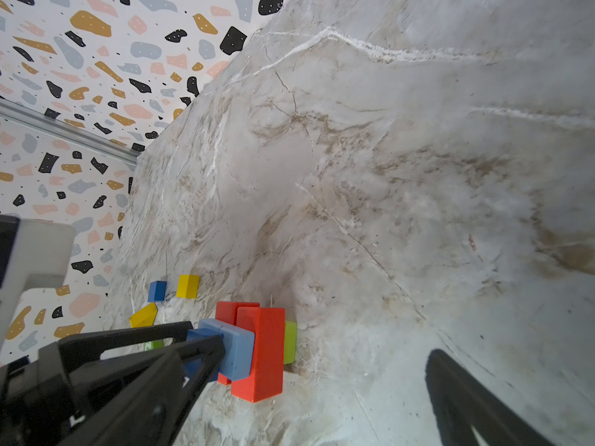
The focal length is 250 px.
How far is the lime block near (290, 342) from where the picture was taken?
Approx. 0.214m.
Distance of the wood block tower near (258, 348) from the lens?
Approx. 0.188m.
Which has the larger depth value, the yellow cube near (187, 286) or the blue cube near (157, 291)?
The blue cube.
What depth would a depth sensor at the camera report for point (130, 183)?
Approx. 0.803m.
From this vantage point, how far off is point (213, 314)?
Approx. 0.314m.
Say whether point (104, 21) sits closer to the lens than point (376, 278) does.
No.
